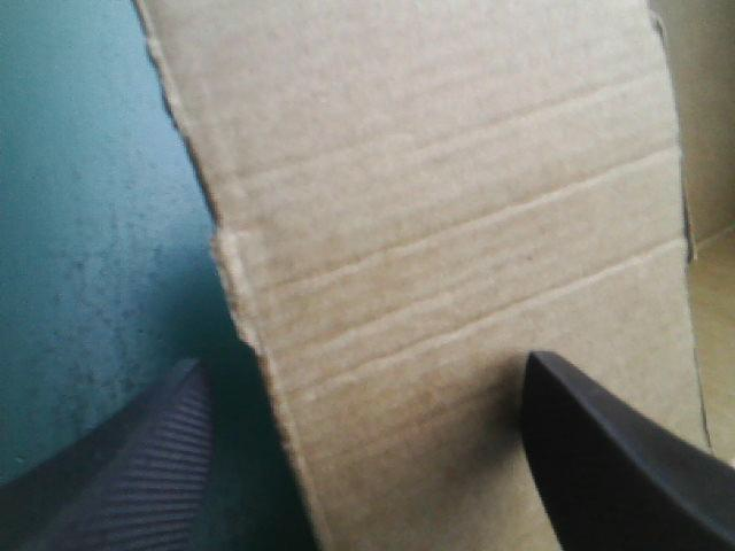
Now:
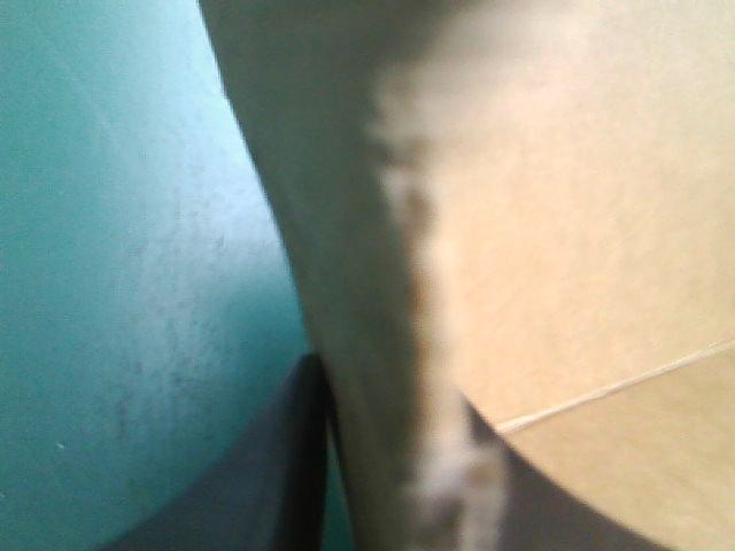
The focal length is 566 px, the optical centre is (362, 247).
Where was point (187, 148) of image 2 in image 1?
[120, 170]
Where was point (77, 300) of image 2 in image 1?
[24, 318]
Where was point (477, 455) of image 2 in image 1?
moved
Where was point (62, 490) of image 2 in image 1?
hidden
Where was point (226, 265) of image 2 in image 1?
[167, 276]
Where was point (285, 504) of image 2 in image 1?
on the gripper
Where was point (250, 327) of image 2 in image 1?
[195, 331]
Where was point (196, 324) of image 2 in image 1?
[143, 332]
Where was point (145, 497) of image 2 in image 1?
hidden
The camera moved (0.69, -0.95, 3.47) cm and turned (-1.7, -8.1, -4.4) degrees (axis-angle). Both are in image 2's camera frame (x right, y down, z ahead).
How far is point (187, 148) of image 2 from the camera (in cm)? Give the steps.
Match in image 1: (120, 170)
Lens distortion: small
Without the rotation = (120, 170) rotated by (1.7, 8.1, 4.4) degrees = (216, 142)
Shift in x = 216 - 187 = 29 px
Pixels from centre = 216 - 362 = -146 px
Depth = (focal length × move right - pixels from centre × move ahead) / shift = (566 × 0.69 - (-146) × 3.47) / 29 = (390.54 - (-506.62)) / 29 = 897.16 / 29 = 30.9 cm
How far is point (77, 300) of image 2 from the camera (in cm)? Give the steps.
Match in image 1: (24, 318)
Lens distortion: small
Without the rotation = (24, 318) rotated by (1.7, 8.1, 4.4) degrees = (122, 275)
Shift in x = 122 - 77 = 45 px
Pixels from centre = 122 - 362 = -240 px
Depth = (focal length × move right - pixels from centre × move ahead) / shift = (566 × 0.69 - (-240) × 3.47) / 45 = (390.54 - (-832.8)) / 45 = 1223.34 / 45 = 27.2 cm
